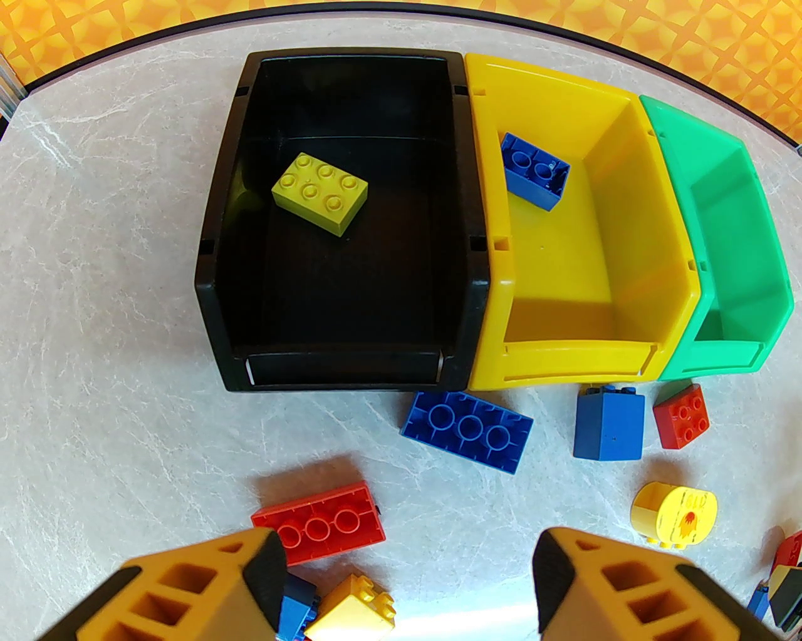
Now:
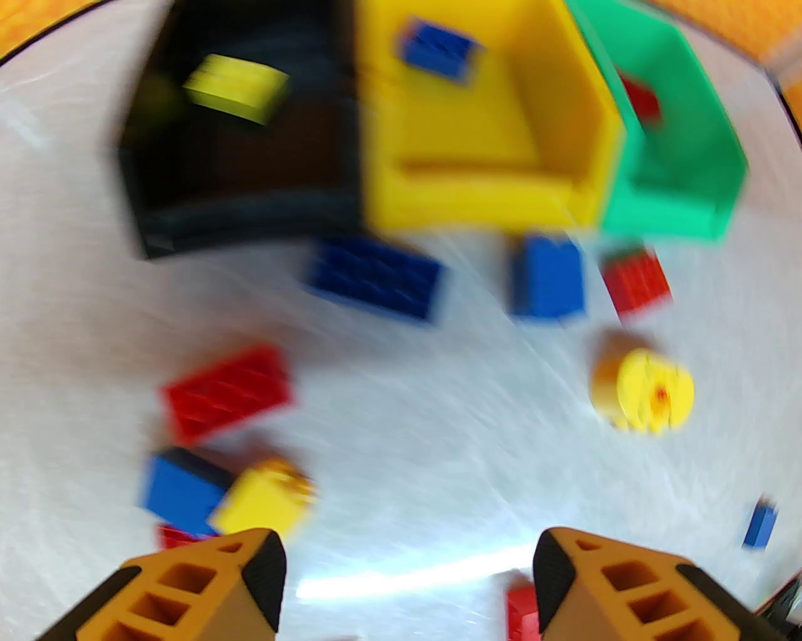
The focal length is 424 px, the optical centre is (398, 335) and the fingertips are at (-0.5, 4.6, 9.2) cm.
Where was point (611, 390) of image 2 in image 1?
[649, 516]
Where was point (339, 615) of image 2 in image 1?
out of view
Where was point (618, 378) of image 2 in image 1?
[657, 505]
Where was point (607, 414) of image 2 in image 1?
[643, 534]
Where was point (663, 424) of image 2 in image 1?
[688, 542]
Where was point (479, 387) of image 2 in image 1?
[541, 516]
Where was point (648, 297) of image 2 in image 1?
[690, 432]
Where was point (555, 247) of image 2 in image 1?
[618, 389]
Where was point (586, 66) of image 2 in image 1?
[676, 227]
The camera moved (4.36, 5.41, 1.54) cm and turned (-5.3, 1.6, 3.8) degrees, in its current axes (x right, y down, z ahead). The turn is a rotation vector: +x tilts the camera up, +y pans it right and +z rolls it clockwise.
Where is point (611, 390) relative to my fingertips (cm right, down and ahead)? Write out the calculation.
In image 1: (649, 516)
Lens distortion: too large to triangulate
Estimated depth ≈ 20.6 cm
Right of the camera ≈ 11.6 cm
Down from the camera ≈ 3.0 cm
Offset = (right, down, depth) - fingertips = (11.6, 3.0, 20.6) - (-0.5, 4.6, 9.2) = (12.1, -1.6, 11.4) cm
If I closed now, would that point be between the fingertips? no
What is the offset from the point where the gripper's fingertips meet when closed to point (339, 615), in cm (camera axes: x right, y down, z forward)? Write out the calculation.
In image 1: out of view, so can't triangulate
Estimated depth ≈ 20.0 cm
Right of the camera ≈ -3.4 cm
Down from the camera ≈ 16.2 cm
Offset = (right, down, depth) - fingertips = (-3.4, 16.2, 20.0) - (-0.5, 4.6, 9.2) = (-2.9, 11.6, 10.8) cm
If I closed now, would that point be between the fingertips? no
